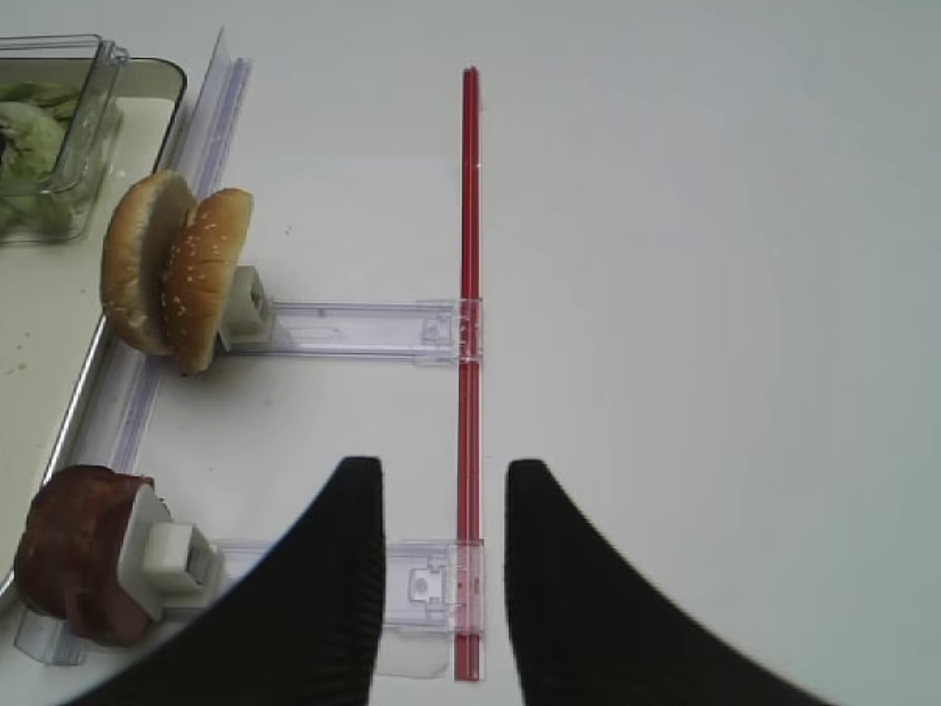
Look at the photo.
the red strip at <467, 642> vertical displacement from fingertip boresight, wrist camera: Down by 6.8 in
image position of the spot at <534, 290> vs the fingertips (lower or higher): Higher
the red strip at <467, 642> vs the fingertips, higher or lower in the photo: Lower
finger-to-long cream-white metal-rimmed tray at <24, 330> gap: 14.4 in
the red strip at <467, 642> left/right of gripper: Right
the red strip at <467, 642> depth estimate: 12.5 in
